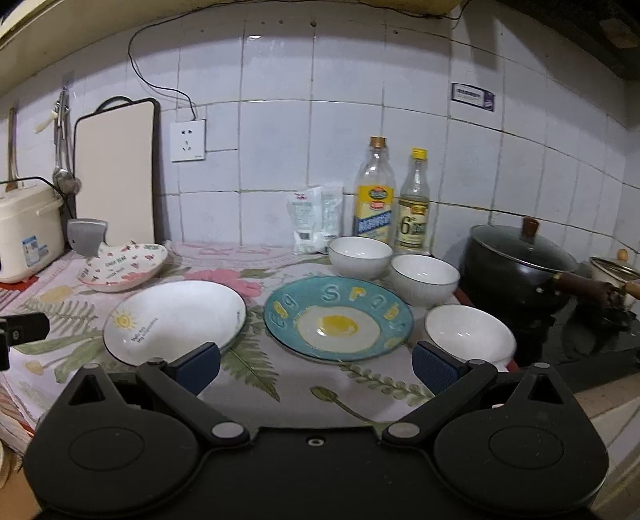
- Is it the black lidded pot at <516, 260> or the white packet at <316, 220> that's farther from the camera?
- The white packet.
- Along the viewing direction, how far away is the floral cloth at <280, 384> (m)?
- Roughly 0.313 m.
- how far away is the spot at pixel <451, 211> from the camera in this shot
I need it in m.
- Roughly 0.644 m.
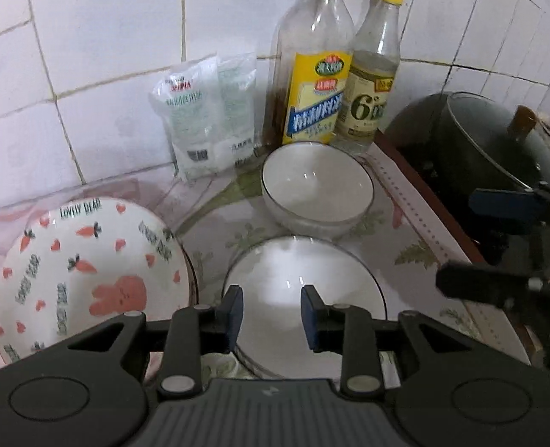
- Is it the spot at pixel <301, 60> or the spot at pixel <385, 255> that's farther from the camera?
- The spot at pixel <385, 255>.
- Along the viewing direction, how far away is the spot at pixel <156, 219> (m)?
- Roughly 0.278 m.
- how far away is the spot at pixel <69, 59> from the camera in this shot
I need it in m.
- Roughly 0.235 m.
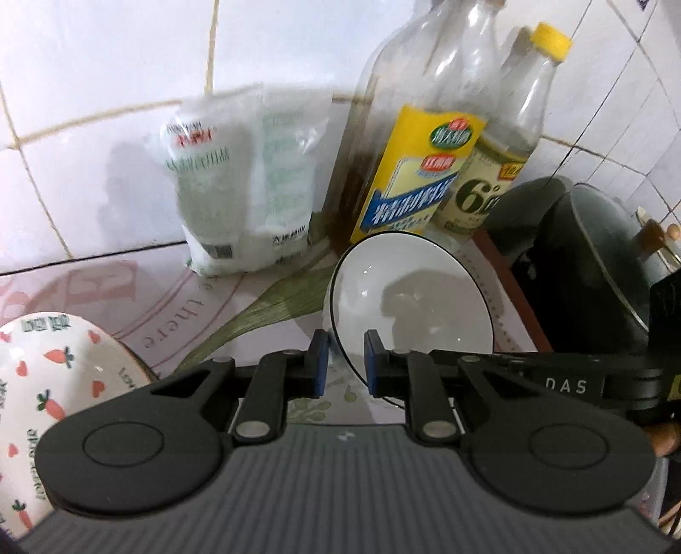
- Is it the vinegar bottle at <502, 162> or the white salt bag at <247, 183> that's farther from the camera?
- The vinegar bottle.
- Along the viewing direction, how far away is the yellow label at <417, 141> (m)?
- Roughly 0.180 m.
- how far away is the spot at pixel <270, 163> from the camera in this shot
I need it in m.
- Roughly 0.194 m.
